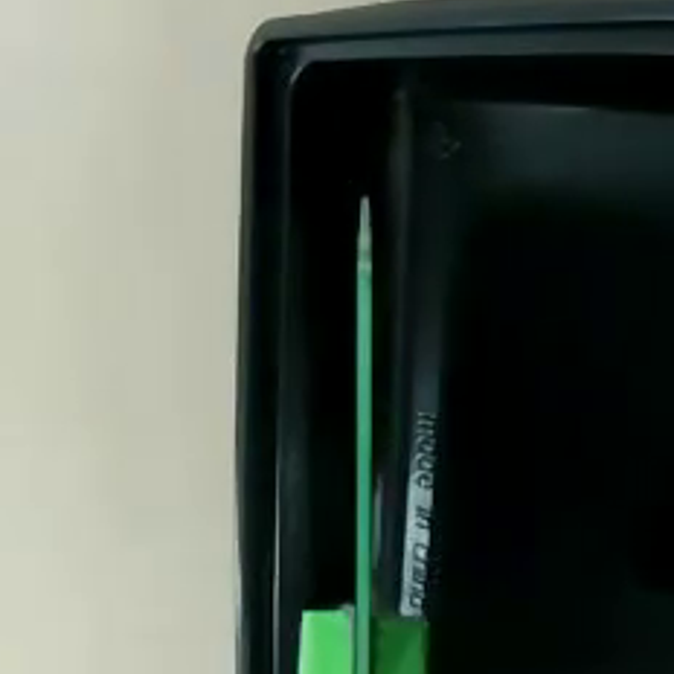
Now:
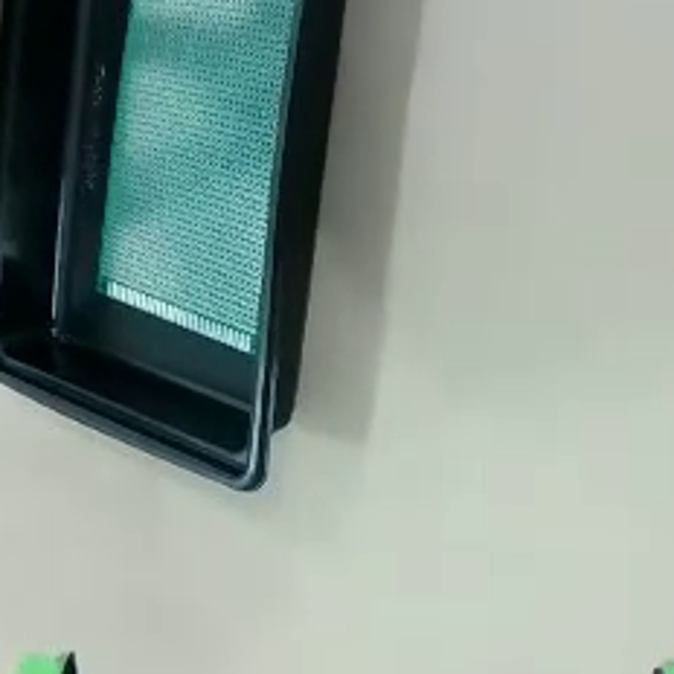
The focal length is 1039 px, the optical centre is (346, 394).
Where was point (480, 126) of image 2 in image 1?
out of view
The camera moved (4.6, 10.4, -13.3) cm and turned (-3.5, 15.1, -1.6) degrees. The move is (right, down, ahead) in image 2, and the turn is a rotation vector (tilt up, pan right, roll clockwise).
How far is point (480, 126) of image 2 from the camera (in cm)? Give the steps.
In image 1: out of view, so can't triangulate
Depth by eye: about 26.0 cm
